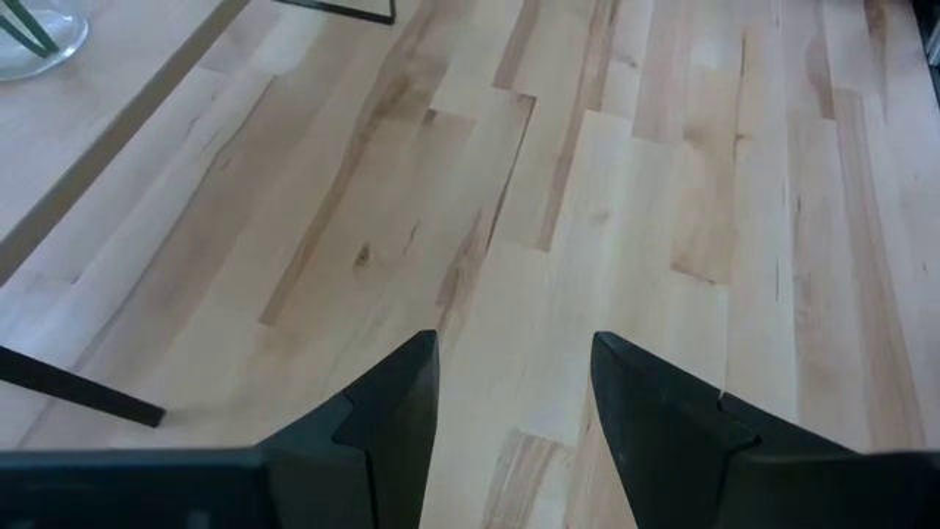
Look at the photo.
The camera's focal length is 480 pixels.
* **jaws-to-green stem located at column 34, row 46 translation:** 21 centimetres left, then 8 centimetres up, then 14 centimetres forward
